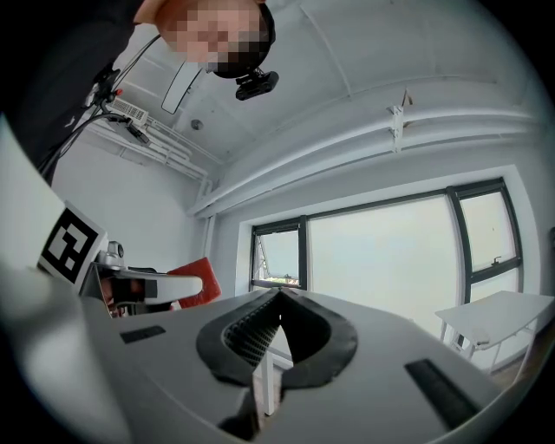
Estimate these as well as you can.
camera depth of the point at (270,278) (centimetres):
197
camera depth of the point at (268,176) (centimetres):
125
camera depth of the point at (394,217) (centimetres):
106
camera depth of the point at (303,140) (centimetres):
85
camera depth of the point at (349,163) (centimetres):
101
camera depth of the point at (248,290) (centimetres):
177
